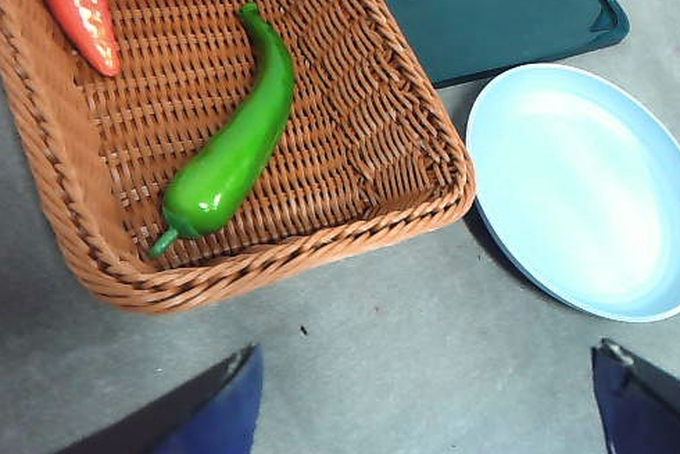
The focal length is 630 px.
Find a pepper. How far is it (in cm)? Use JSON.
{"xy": [233, 145], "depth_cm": 30.7}
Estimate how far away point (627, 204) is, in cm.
46.1
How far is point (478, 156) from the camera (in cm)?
41.4
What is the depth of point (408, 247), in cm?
37.0
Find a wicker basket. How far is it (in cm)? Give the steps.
Location: (393, 110)
Endpoints: (19, 127), (386, 6)
Size in the image = sqrt((386 - 19)^2 + (127 - 6)^2) = 386 px
True size ≈ 19.8 cm
Distance from the camera = focal length * true size / size in the image = 630 * 19.8 / 386 = 32.3 cm
